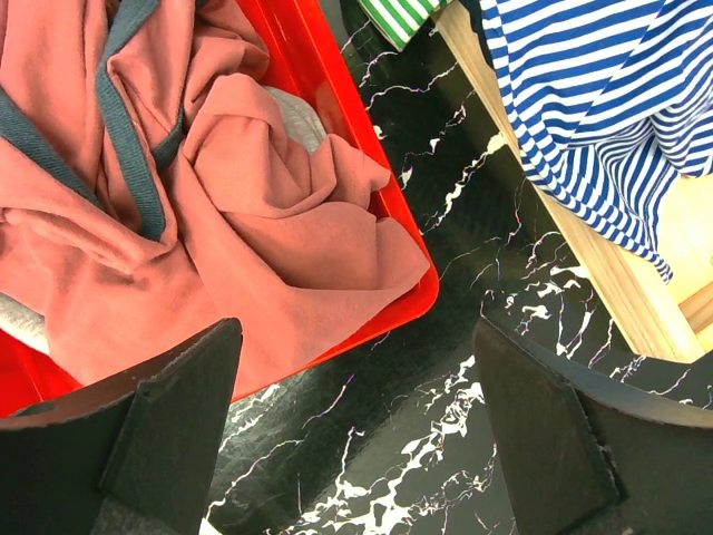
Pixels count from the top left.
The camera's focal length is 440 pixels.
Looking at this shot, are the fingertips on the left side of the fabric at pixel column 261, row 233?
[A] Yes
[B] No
B
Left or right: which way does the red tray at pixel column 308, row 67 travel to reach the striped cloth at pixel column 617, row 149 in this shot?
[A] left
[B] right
B
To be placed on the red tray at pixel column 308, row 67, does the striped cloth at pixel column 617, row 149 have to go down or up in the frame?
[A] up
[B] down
A
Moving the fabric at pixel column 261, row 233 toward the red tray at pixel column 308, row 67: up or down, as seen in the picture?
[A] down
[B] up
B
